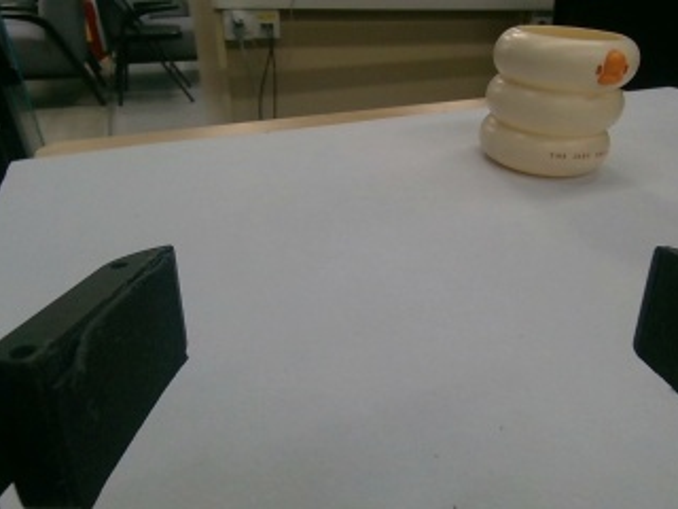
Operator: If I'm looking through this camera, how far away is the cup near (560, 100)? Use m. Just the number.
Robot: 0.319
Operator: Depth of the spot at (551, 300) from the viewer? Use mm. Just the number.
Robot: 223
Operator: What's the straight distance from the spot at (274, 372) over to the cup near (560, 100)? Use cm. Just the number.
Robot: 27.6
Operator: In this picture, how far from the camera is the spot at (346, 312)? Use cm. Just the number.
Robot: 21.4
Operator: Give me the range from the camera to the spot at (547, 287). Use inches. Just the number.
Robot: 9.1
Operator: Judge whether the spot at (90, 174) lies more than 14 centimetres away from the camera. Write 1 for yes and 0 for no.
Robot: 1
